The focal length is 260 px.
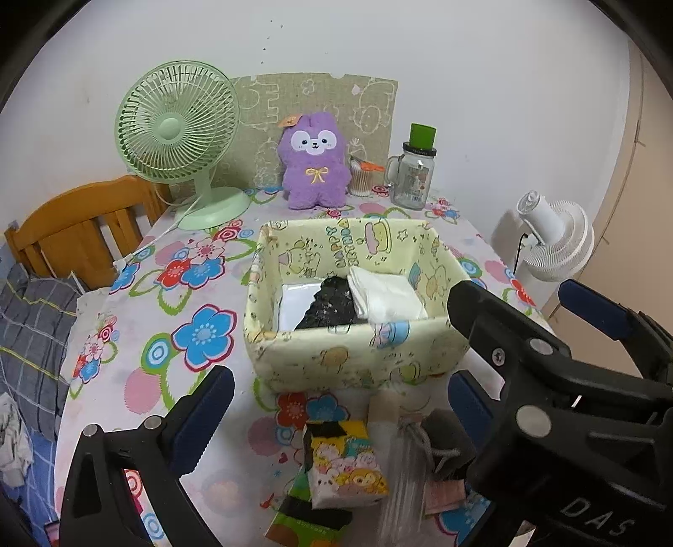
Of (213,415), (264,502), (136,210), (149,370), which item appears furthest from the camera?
(136,210)

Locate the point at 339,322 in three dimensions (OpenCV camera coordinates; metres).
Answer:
(0.000, 0.028, 0.258)

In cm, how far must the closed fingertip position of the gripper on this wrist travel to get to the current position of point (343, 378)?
9.0

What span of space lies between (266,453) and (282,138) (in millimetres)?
537

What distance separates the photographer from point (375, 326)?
0.173 metres

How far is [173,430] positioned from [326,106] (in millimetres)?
615

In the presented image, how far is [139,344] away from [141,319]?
0.042 metres

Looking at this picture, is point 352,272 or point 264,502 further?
point 352,272

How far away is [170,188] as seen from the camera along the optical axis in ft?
1.733

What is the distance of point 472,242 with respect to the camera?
460 millimetres

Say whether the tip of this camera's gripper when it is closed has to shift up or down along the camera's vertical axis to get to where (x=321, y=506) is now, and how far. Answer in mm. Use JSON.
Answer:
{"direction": "down", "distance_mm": 104}

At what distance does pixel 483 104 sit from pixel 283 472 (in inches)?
32.84

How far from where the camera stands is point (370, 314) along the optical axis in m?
0.253

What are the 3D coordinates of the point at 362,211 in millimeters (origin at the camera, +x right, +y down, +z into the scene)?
(48, -167, 506)

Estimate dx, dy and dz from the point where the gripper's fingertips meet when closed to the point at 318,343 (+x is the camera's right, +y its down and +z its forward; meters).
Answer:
(-0.013, -0.002, 0.036)

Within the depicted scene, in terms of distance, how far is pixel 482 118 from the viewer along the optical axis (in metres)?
0.497

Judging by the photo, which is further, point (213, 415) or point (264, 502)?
point (264, 502)

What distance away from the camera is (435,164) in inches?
23.44

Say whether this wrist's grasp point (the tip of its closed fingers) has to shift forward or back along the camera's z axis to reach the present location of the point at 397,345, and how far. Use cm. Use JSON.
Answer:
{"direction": "forward", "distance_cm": 5.4}

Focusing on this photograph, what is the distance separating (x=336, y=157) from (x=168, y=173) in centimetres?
32.1

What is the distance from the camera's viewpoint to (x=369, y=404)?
0.225 metres

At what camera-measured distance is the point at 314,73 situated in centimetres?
40.7

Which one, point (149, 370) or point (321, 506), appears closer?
point (321, 506)

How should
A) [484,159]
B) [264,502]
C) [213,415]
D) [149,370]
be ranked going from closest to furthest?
1. [213,415]
2. [264,502]
3. [149,370]
4. [484,159]

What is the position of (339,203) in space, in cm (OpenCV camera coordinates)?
(0.0, -18.3, 50.3)

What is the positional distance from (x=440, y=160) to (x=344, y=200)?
31.5cm

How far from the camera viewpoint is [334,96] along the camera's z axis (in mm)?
451
